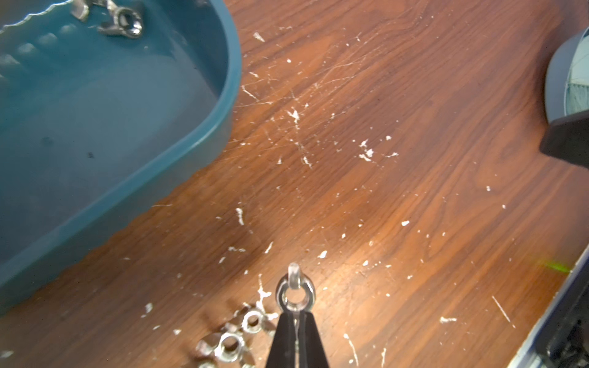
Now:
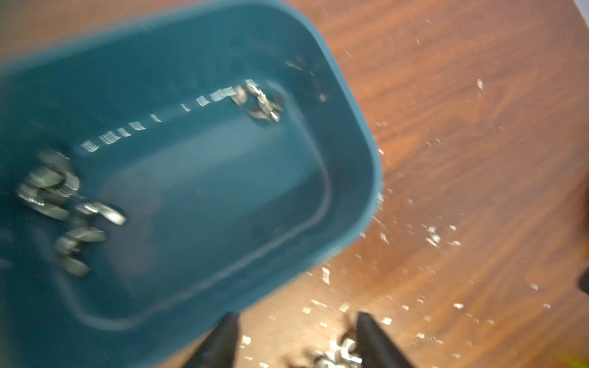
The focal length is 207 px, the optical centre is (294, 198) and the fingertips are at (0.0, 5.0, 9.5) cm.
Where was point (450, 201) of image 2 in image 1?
[381, 108]
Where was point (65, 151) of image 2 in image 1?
out of view
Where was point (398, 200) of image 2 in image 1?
[317, 114]
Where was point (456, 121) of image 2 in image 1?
[377, 15]
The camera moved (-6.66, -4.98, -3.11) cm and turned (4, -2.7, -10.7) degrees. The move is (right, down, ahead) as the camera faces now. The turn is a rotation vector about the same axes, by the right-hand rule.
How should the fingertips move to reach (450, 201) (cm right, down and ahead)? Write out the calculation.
Match in image 1: (381, 108)
Lens distortion: small, but non-square pixels can throw off triangulation
Depth ≈ 22.2 cm
Right of the camera = (x - centre x) × depth / focal length = (450 - 294) × 22.2 / 207 = 16.7 cm
Down from the camera = (y - centre y) × depth / focal length = (201 - 198) × 22.2 / 207 = 0.3 cm
Offset = (right, down, depth) - fingertips = (16.7, 0.3, 22.2) - (0.0, 5.0, 9.5) = (16.7, -4.7, 12.7) cm
Between the fingers? no
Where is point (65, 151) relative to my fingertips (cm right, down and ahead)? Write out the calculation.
Match in image 1: out of view, so can't triangulate
Depth ≈ 15.6 cm
Right of the camera = (x - centre x) × depth / focal length = (65 - 294) × 15.6 / 207 = -17.3 cm
Down from the camera = (y - centre y) × depth / focal length = (151 - 198) × 15.6 / 207 = -3.5 cm
Offset = (right, down, depth) - fingertips = (-17.3, -3.5, 15.6) - (0.0, 5.0, 9.5) = (-17.3, -8.5, 6.1) cm
Between the fingers? no
